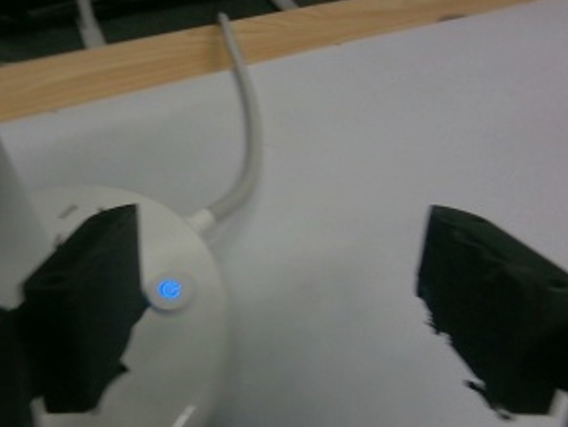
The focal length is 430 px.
Query: Which object has the greater depth, the white table @ (376, 160) or the surface at (40, 10)?
Result: the surface at (40, 10)
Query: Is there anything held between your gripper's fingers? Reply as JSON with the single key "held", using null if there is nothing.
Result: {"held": null}
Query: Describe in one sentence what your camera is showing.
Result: Two dark gripper fingers are over a white surface with a wooden edge, where a round white device base with a glowing blue power symbol sits at the left and a pale cord runs from it over the edge.
Query: What is the direct line distance between the white table @ (376, 160) and the surface at (134, 170)? No need to be exact.
Result: 13 cm
Query: What's the distance from my viewpoint to the surface at (118, 424)? No need to be exact.
Result: 12 cm
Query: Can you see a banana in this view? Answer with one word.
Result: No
Query: the depth at the surface at (547, 6)? No need to be exact.
Result: 39 cm
